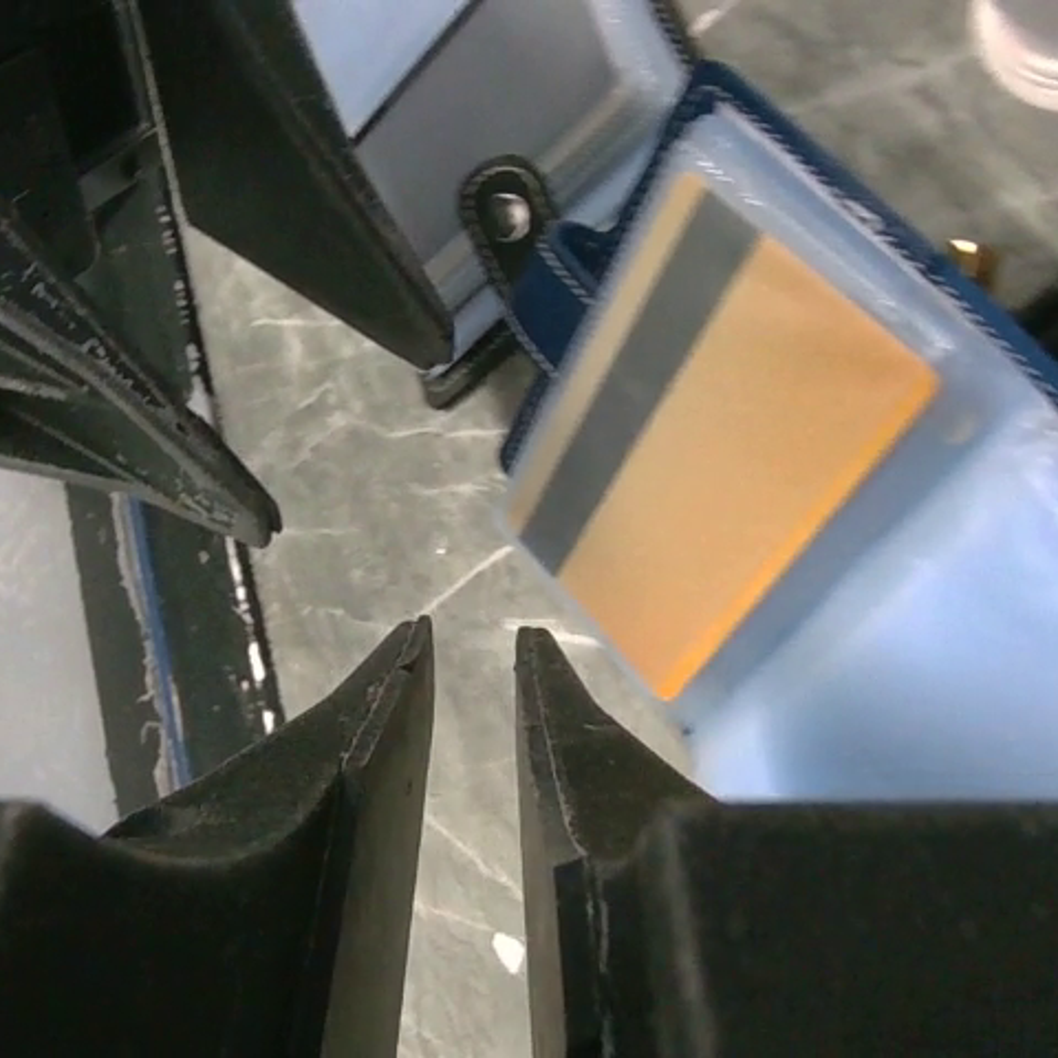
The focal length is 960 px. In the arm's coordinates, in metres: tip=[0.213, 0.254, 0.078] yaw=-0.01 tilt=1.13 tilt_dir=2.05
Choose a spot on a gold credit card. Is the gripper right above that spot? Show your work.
Gold credit card: at (739, 397)
Spot straight below the gripper: (656, 633)
Gap right in the image ≈ 0.028 m
Gap up in the image ≈ 0.040 m
Image right, in the arm's axes = (cos(yaw), sin(yaw)) = (cos(-0.01), sin(-0.01)) = (1.000, -0.010)
Image up, in the arm's axes = (-sin(yaw), cos(yaw)) = (0.010, 1.000)
Move = gap right × image right + gap up × image up = 0.028 × (1.000, -0.010) + 0.040 × (0.010, 1.000) = (0.028, 0.040) m
New position = tip + move = (0.213, 0.254) + (0.028, 0.040) = (0.241, 0.294) m
Length of the move = √(0.028² + 0.040²) = 0.049 m
Lined up (within 0.02 m)? 0.049 ≥ 0.02, so no
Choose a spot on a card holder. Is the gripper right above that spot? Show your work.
Card holder: at (959, 627)
Spot straight below the gripper: (656, 633)
Gap right in the image ≈ 0.059 m
Gap up in the image ≈ 0.004 m
Image right, in the arm's axes = (cos(yaw), sin(yaw)) = (cos(-0.01), sin(-0.01)) = (1.000, -0.010)
Image up, in the arm's axes = (-sin(yaw), cos(yaw)) = (0.010, 1.000)
Move = gap right × image right + gap up × image up = 0.059 × (1.000, -0.010) + 0.004 × (0.010, 1.000) = (0.059, 0.003) m
New position = tip + move = (0.213, 0.254) + (0.059, 0.003) = (0.272, 0.257) m
Length of the move = √(0.059² + 0.003²) = 0.059 m
Lined up (within 0.02 m)? 0.059 ≥ 0.02, so no
